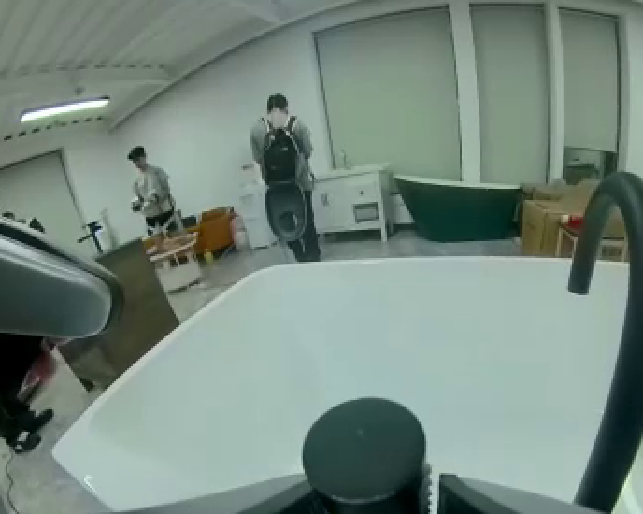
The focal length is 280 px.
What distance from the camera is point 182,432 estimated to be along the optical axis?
0.54 metres

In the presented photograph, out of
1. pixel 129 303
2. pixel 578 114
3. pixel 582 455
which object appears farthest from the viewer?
pixel 578 114

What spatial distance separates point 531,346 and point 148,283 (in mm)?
1781

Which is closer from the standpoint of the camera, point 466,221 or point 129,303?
point 129,303

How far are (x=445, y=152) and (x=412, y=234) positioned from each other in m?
1.05

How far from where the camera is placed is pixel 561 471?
1.393 feet

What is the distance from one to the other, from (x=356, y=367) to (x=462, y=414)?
0.39 m

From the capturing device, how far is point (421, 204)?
2761 millimetres

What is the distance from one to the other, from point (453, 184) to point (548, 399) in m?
2.42

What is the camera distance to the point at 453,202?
2570 mm

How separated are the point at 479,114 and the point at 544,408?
10.632 ft

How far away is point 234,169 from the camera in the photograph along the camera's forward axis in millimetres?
4272

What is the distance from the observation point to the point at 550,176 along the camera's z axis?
2.62 metres

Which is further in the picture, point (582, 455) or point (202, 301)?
point (202, 301)

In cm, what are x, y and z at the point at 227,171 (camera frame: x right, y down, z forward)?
(-139.3, -128.6, 433.3)

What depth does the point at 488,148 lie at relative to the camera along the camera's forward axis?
2906mm

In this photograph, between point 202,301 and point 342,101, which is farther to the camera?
point 342,101

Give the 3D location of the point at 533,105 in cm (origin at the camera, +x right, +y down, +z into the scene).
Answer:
(216.1, -183.2, 253.9)

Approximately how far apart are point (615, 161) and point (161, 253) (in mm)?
5094

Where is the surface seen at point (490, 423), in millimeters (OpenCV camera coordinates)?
(510, 494, 653)

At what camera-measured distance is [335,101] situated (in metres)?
3.48

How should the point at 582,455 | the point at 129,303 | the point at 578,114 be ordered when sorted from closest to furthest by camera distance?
the point at 582,455 → the point at 129,303 → the point at 578,114

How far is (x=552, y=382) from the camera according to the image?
58.0cm
